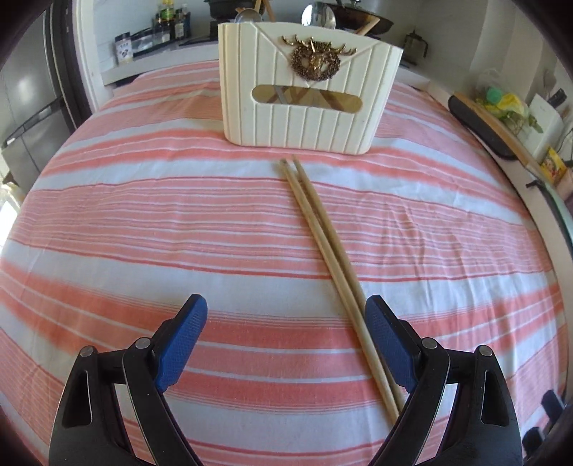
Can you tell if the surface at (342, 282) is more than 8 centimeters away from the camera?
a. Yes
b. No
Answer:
a
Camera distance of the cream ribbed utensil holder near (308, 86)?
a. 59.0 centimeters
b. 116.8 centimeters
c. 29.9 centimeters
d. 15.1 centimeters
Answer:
d
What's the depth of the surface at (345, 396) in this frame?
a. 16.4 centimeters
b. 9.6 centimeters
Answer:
b
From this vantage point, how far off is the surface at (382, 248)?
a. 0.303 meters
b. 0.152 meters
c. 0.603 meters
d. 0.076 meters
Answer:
b
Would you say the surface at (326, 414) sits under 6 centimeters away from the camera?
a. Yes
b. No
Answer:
b
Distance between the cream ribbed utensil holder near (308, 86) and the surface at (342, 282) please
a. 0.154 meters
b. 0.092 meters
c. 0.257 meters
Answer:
a
